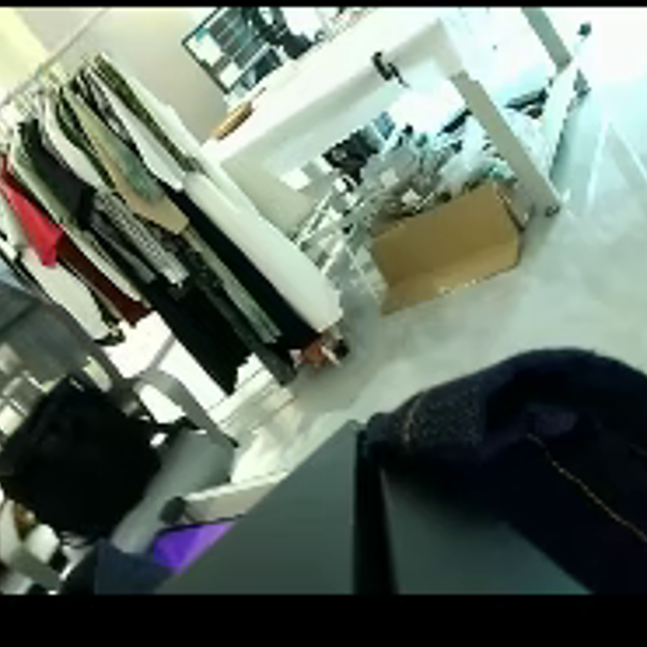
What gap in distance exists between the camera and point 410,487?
0.426 ft

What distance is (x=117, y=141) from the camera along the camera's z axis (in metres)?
2.335

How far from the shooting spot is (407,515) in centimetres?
12.1

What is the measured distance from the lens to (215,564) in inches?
4.09

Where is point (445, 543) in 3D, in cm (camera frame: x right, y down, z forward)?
(1.7, 3.0, 11.0)

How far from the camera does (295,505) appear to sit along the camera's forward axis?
4.84 inches

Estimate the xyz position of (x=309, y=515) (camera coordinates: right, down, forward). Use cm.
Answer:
(-0.2, 2.9, 11.9)

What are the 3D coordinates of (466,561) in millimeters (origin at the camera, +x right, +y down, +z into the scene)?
(19, 31, 106)

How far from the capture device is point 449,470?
4.90 inches

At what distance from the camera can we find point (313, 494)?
127 mm

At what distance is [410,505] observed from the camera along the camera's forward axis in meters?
0.123

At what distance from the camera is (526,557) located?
10.7 centimetres
